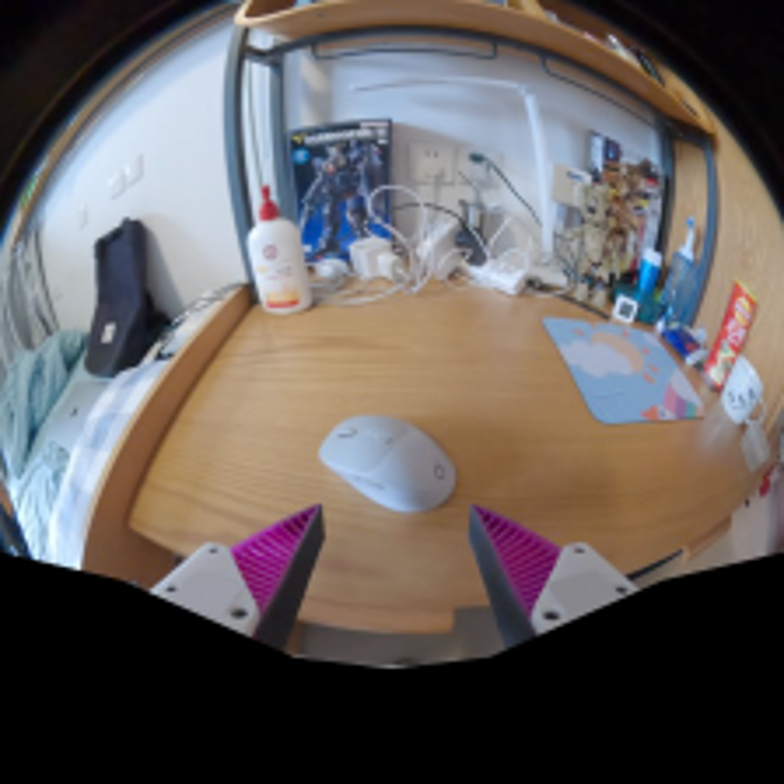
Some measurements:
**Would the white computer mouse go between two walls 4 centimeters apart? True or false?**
False.

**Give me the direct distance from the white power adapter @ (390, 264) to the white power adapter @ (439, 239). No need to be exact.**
About 9 centimeters apart.

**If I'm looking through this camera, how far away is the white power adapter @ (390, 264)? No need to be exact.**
Roughly 48 centimeters.

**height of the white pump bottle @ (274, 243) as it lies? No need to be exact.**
It stands 15 centimeters high.

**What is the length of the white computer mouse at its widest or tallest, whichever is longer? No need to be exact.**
Approximately 10 centimeters.

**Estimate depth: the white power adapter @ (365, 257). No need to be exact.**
Its depth is about 49 centimeters.

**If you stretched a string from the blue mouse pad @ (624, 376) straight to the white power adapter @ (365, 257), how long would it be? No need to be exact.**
45 centimeters

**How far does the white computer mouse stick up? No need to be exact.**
I'd say 3 centimeters.

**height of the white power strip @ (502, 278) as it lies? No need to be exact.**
I'd say 5 centimeters.

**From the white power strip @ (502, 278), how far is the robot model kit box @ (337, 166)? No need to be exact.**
Around 35 centimeters.

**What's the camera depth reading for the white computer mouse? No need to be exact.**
Roughly 22 centimeters.

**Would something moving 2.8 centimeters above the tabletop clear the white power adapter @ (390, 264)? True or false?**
False.

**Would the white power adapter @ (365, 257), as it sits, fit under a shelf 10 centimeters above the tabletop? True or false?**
True.

